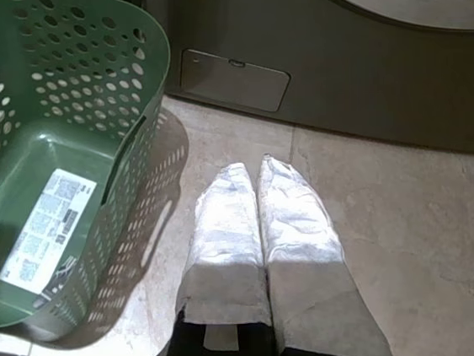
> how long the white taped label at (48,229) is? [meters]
0.19
